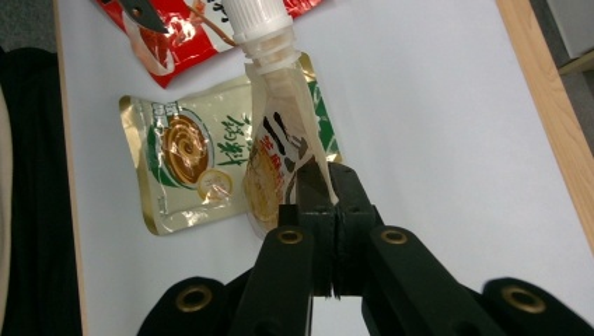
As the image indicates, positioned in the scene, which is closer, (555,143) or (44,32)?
(555,143)

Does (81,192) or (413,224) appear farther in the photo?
(413,224)

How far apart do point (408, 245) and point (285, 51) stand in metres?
0.062

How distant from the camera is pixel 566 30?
3.852 ft

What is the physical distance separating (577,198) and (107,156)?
0.522 m

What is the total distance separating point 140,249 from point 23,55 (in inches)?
10.97

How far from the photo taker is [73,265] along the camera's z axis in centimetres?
27.2

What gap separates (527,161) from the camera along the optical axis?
1.130 feet

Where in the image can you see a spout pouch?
(276, 150)

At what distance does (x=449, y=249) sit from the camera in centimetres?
30.1

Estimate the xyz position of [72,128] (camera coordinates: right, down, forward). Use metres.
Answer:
(-0.191, -0.034, 0.257)

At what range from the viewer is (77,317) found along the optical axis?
0.270 m

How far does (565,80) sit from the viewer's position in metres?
1.232

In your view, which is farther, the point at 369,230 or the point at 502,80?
the point at 502,80

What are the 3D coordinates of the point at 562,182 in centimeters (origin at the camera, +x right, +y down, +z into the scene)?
(30.6, 1.7, 34.7)

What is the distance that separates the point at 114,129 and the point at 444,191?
322 millimetres

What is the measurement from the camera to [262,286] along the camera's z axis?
54 millimetres

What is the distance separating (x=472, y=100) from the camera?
349 millimetres
